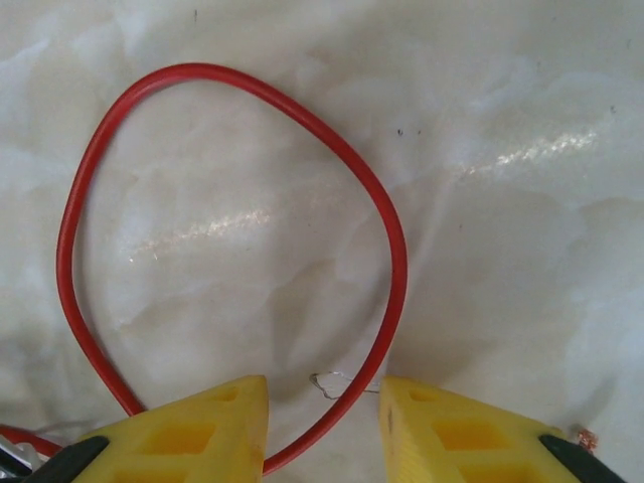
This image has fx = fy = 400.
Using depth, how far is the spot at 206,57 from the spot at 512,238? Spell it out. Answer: Seven centimetres.
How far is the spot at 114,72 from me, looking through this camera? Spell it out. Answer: Nine centimetres.
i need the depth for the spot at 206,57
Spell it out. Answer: Eight centimetres.
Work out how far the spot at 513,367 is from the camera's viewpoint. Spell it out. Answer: Nine centimetres.
